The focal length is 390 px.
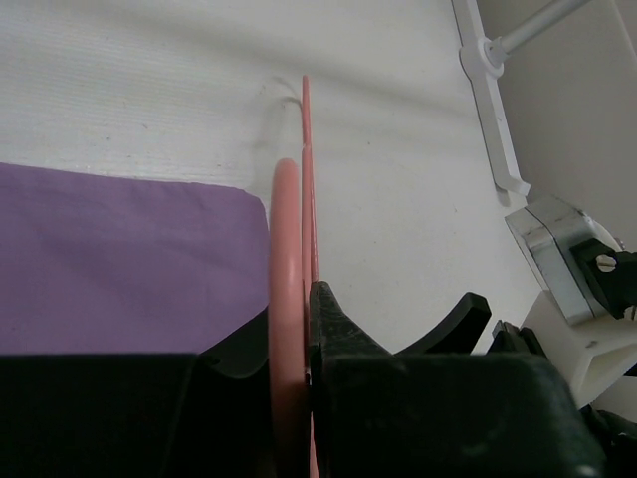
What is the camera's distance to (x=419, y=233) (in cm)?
34.3

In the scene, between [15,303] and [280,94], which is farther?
[280,94]

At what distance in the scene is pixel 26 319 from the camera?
0.156 metres

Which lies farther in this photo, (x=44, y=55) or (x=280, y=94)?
(x=280, y=94)

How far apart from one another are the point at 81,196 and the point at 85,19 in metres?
0.106

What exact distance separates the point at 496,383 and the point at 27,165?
8.17 inches

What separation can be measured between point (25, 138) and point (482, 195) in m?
0.409

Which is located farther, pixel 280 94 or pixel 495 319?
pixel 495 319

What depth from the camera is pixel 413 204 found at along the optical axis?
34.9cm

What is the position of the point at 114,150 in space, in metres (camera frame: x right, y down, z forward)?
(-0.106, -0.048, 0.199)

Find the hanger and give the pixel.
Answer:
(305, 179)

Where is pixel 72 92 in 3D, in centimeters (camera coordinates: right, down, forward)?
(-12.5, -7.6, 19.3)

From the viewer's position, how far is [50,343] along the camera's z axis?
158 mm

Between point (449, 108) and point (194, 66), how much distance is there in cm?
30.3

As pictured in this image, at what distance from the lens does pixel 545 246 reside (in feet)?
0.462

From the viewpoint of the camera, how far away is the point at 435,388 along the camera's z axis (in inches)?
1.26

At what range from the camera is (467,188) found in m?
0.418

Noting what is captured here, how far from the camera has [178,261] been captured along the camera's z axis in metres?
0.194
